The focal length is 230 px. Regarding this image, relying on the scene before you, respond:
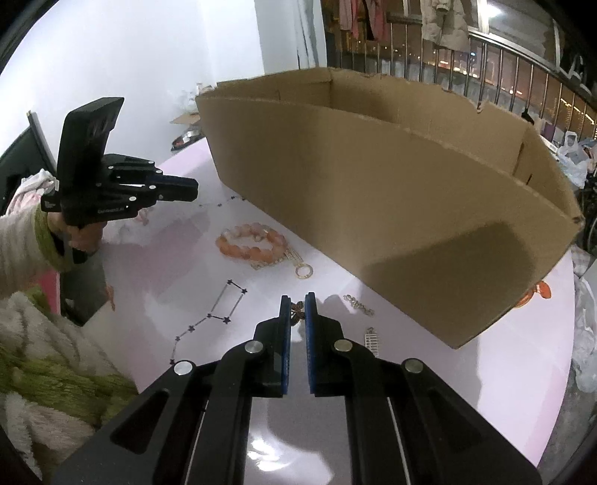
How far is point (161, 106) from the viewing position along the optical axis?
1.120m

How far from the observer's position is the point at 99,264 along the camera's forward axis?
0.680 ft

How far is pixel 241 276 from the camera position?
0.173m

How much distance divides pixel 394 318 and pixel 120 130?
1700 mm

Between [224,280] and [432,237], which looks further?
[224,280]

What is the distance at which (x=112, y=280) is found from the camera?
18.6cm

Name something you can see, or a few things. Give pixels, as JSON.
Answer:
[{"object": "butterfly charm", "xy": [297, 310]}]

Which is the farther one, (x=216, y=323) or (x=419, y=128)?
(x=419, y=128)

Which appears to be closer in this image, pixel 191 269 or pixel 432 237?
pixel 432 237

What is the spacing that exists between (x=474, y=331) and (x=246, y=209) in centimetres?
21.9

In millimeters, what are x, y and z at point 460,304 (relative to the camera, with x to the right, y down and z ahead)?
(83, 29, 91)

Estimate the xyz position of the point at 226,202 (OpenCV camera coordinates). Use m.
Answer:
(-0.076, -0.050, 0.242)

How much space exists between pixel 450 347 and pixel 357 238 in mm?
99

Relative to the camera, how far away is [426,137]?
6.1cm

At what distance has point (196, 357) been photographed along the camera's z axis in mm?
132

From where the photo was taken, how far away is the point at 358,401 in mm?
53

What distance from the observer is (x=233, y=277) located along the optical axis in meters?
0.174

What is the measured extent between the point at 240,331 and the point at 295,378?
0.158 ft
